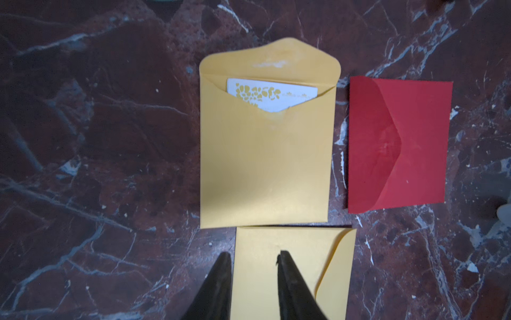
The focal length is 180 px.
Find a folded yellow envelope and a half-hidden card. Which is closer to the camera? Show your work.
Folded yellow envelope: at (315, 253), depth ~ 16.1 cm
Half-hidden card: at (272, 95), depth ~ 14.1 cm
Comparison: 14.1 < 16.1
Closer to the camera: half-hidden card
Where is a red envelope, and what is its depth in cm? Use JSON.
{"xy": [398, 144], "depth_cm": 16.5}
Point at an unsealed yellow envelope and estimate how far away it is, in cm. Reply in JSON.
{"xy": [266, 155], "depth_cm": 14.6}
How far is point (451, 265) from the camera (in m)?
0.19
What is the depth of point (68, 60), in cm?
11.9
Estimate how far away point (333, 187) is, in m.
0.16
